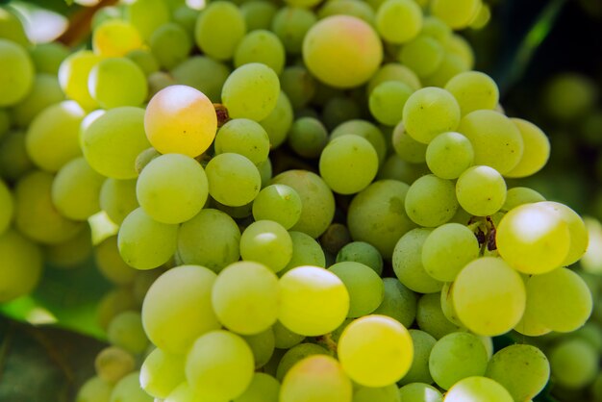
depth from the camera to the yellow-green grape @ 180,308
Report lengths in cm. 19.1 centimeters.
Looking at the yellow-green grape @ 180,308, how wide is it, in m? 0.018 meters.
